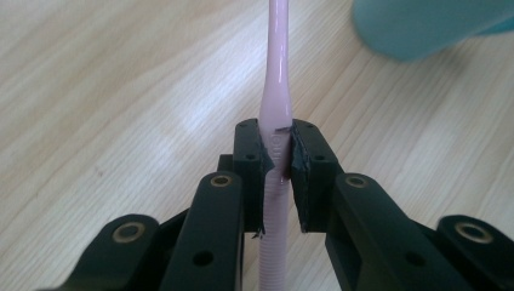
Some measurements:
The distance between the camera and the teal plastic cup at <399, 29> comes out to 17 centimeters.
